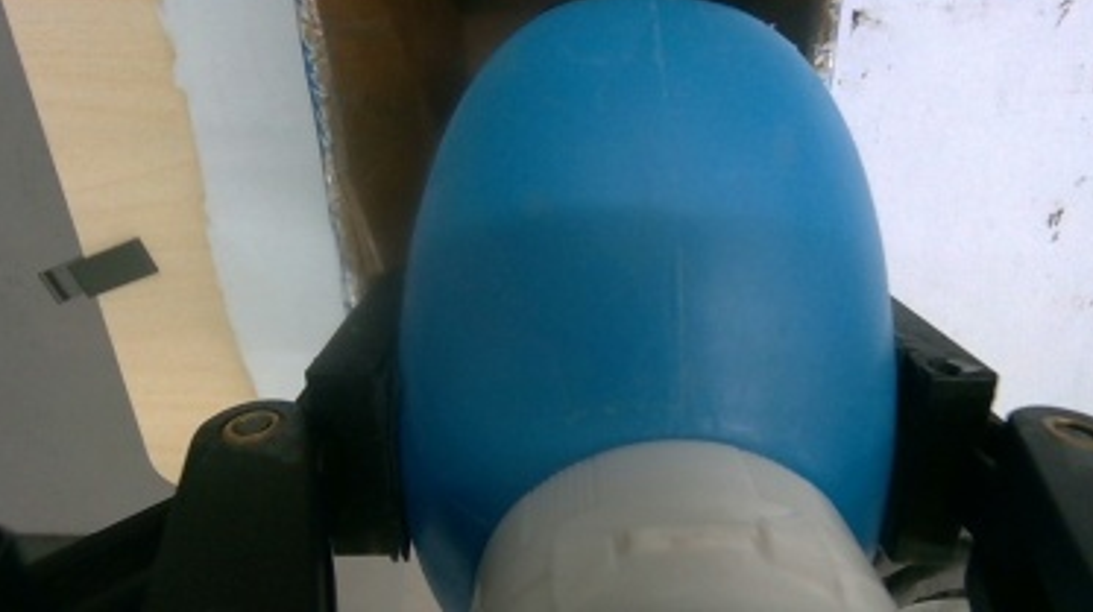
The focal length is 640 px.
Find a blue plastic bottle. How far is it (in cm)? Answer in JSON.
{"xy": [649, 285], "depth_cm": 6.7}
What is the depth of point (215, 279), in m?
0.339
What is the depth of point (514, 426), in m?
0.066
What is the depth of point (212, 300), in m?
0.343
